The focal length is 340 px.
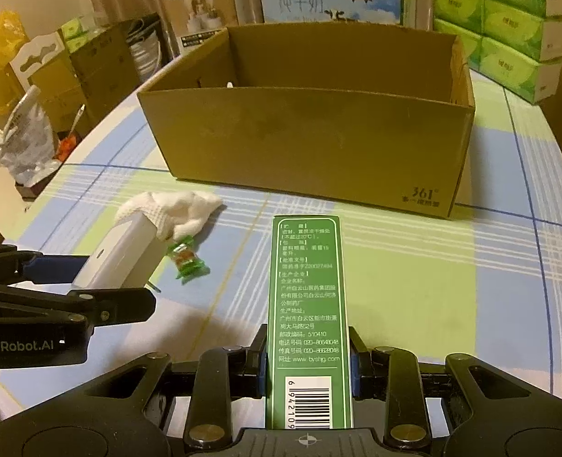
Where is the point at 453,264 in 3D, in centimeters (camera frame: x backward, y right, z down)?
(-28.5, 15.7, 3.1)

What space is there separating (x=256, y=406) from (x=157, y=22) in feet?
5.688

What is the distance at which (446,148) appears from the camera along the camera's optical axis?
0.850ft

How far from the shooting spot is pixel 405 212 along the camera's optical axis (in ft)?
1.098

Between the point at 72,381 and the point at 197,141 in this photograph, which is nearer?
the point at 72,381

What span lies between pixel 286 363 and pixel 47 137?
132.3 centimetres

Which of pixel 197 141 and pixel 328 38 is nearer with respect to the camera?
pixel 197 141

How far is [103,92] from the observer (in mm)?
1163

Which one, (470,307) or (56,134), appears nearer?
(470,307)

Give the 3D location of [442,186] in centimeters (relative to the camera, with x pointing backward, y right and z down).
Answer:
(-29.0, 14.7, -4.1)

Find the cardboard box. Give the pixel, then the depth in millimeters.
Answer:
(312,140), 307 millimeters

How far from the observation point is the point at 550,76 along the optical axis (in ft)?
1.361

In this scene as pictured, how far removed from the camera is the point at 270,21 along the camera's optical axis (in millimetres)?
593

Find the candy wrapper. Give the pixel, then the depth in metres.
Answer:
[186,257], 0.321 metres

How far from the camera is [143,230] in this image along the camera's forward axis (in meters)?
0.185

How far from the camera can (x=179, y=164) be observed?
0.403m

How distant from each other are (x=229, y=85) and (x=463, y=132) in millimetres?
373

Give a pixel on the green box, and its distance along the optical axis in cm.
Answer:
(308, 292), 11.8 cm

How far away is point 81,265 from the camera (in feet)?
0.678

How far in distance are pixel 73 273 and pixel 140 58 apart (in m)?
1.530
